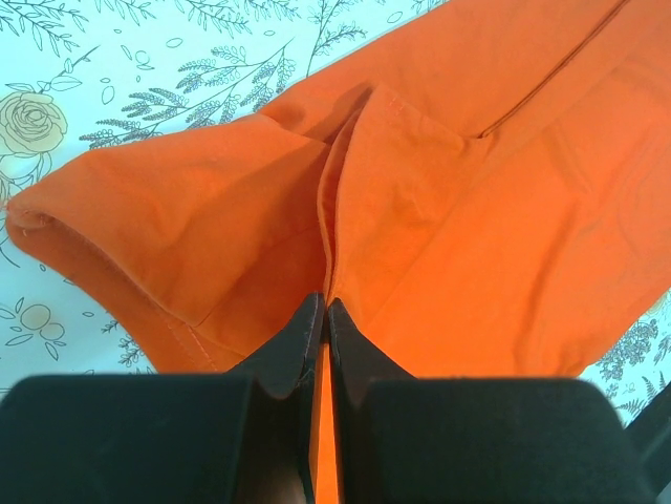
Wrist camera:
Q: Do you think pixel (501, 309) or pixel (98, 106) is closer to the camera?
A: Pixel (98, 106).
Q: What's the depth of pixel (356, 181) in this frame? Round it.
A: About 21 centimeters.
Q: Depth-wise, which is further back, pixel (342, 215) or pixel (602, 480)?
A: Pixel (342, 215).
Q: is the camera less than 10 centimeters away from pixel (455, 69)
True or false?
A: False.
